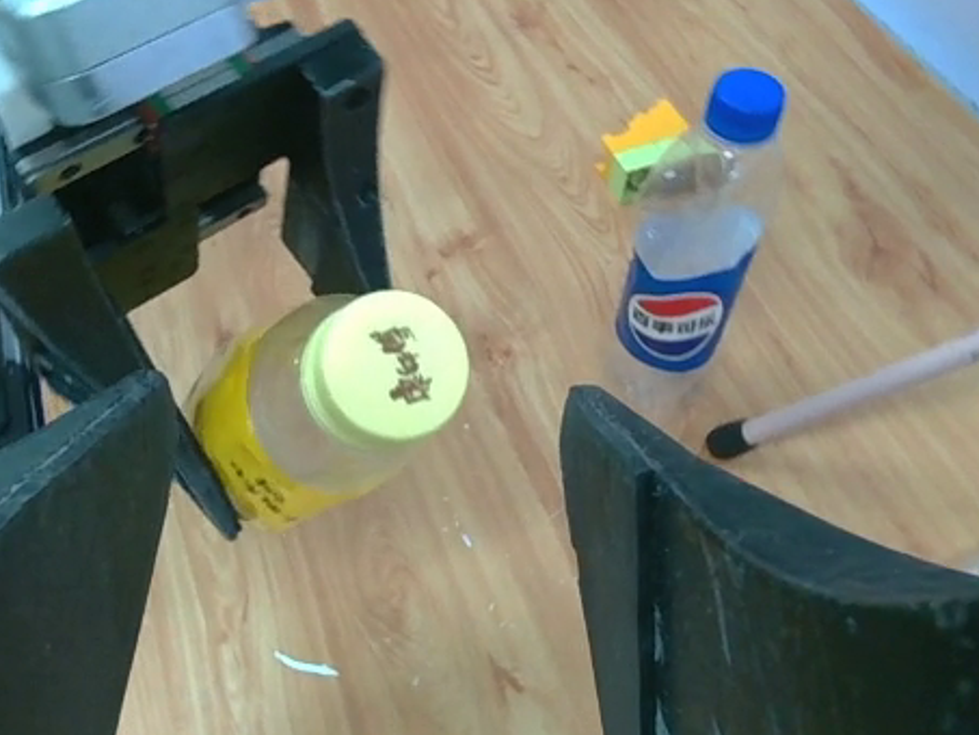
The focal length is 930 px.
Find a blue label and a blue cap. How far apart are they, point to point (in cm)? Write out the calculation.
Blue label: at (679, 312), depth ≈ 45.5 cm
Blue cap: at (744, 102), depth ≈ 37.9 cm
Gap in the image plane ≈ 8.8 cm
Depth gap = 45.5 − 37.9 = 7.6 cm
Distance = √(gap in the image plane² + depth gap²) = √(8.8² + 7.6²) = 11.6 cm
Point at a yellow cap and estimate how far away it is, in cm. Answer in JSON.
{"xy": [385, 364], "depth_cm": 17.7}
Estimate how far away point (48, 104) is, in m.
0.171
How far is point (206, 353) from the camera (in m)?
0.581
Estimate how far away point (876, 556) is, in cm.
7.8
